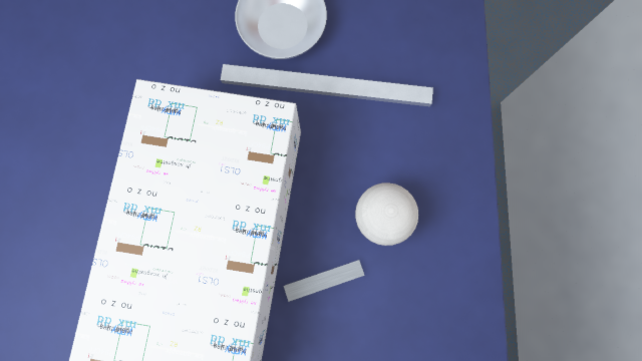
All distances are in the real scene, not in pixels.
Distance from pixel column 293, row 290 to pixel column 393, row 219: 12.0cm
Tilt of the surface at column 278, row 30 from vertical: 90 degrees
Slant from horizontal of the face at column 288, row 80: 0 degrees
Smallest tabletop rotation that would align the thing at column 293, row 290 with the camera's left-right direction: 19 degrees
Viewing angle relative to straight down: 10 degrees
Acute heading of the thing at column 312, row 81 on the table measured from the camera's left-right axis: 7 degrees
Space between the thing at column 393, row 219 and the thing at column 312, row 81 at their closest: 9.0cm
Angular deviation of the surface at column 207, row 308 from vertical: 90 degrees
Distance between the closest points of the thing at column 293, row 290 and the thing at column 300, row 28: 20.7cm
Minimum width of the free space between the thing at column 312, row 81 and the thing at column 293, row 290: 16.1cm
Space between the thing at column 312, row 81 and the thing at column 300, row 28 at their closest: 1.1cm
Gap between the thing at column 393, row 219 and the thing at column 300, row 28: 14.9cm
